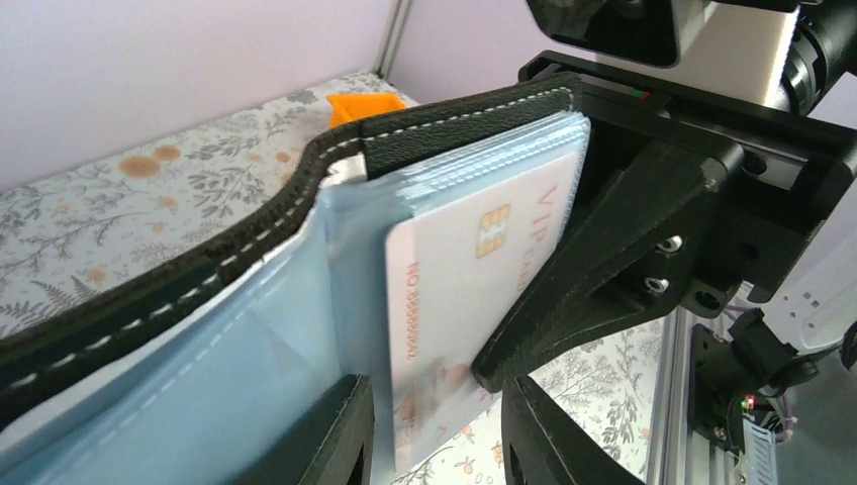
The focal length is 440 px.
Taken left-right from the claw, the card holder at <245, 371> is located 1 inch to the left.
